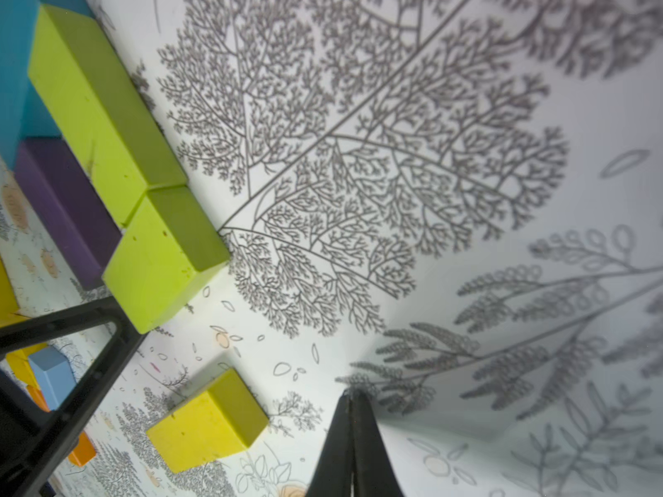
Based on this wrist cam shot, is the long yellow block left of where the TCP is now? yes
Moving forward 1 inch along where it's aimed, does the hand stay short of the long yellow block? no
